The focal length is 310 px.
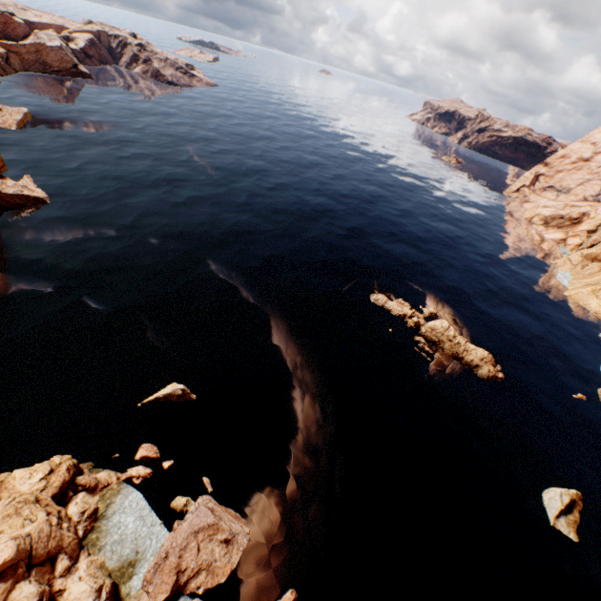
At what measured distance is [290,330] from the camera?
112 ft

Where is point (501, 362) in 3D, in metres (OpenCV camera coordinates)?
(24.85, 7.60, 37.63)

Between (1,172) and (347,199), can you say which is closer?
(1,172)

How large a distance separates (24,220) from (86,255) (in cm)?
1066

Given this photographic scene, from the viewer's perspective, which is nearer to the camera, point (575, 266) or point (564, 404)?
point (564, 404)

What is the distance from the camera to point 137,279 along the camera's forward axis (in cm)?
3496

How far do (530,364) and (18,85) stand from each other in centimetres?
12313

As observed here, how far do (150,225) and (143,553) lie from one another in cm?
3800

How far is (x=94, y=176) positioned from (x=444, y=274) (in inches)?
2373

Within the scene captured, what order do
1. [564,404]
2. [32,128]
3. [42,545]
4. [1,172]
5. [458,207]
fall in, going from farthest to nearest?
[458,207] > [32,128] > [1,172] > [564,404] > [42,545]

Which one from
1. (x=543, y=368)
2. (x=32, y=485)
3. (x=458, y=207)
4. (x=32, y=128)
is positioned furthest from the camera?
(x=458, y=207)

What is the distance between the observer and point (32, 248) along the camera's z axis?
3503 centimetres

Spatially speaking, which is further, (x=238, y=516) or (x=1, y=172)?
(x=1, y=172)

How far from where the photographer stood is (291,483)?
889 inches

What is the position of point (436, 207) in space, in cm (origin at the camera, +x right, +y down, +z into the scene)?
(3375, -2313, 7560)

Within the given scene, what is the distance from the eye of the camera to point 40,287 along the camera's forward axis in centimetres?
3110

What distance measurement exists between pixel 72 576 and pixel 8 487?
262 inches

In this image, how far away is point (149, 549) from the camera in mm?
18077

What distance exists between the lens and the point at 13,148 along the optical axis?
170ft

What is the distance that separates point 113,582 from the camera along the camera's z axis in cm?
1596

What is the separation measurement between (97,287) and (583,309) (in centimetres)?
7325

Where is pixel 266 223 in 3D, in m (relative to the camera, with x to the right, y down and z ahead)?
(-5.67, -12.86, 51.06)

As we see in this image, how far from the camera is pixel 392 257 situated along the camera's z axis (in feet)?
170
